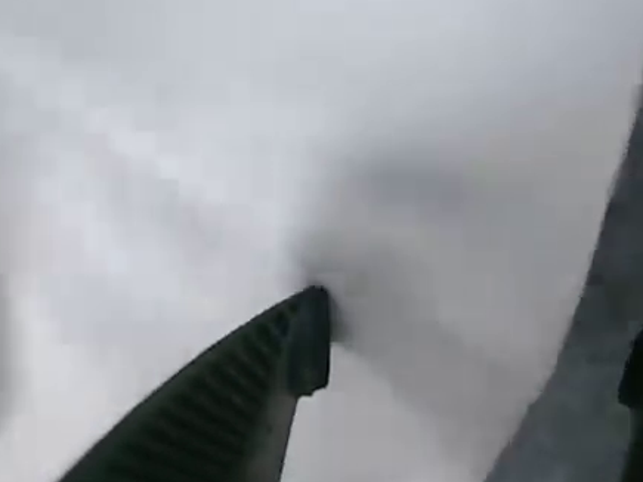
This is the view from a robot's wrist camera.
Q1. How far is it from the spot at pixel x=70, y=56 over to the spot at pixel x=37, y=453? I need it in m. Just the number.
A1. 0.085

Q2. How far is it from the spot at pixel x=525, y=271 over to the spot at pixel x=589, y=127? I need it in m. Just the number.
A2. 0.029

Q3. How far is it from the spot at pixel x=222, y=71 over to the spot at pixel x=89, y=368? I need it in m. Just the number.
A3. 0.067

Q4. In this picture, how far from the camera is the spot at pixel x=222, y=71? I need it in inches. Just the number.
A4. 4.5

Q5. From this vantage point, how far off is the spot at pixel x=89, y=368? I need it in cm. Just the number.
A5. 14.0

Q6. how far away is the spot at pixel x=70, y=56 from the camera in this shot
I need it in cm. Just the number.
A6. 11.4

